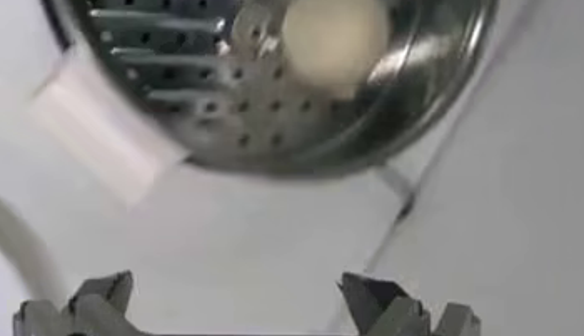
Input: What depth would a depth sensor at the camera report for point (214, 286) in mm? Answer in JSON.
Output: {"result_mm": 507}
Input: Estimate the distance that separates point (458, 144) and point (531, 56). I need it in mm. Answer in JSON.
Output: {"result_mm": 116}
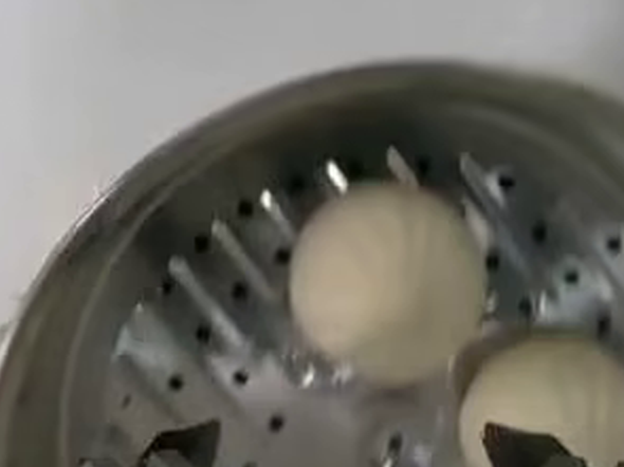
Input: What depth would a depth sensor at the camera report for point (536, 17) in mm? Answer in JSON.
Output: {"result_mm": 426}
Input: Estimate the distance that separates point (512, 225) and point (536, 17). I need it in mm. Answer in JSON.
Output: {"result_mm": 192}
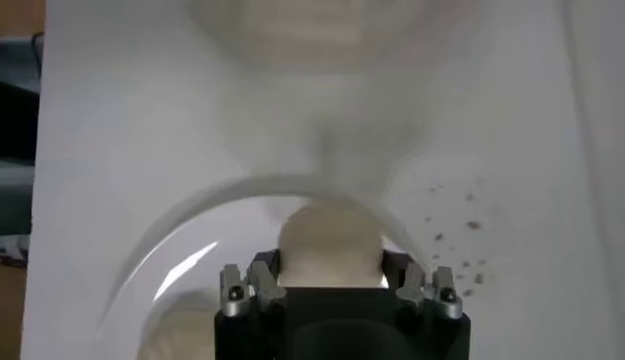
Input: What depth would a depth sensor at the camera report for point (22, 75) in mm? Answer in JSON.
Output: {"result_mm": 873}
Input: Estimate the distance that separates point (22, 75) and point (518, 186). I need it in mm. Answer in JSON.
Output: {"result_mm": 1196}
